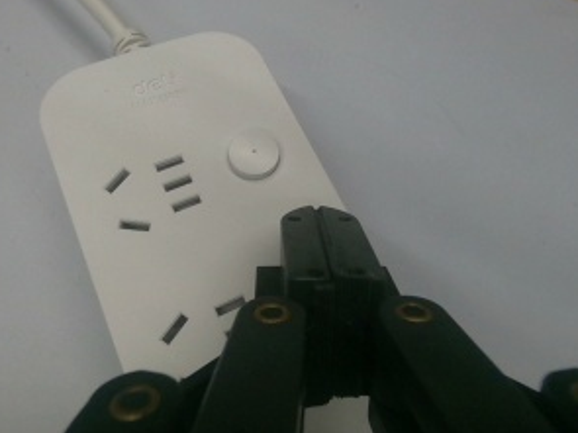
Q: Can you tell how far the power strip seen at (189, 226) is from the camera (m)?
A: 0.105
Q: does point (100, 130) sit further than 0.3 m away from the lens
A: no
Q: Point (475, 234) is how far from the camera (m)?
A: 0.153
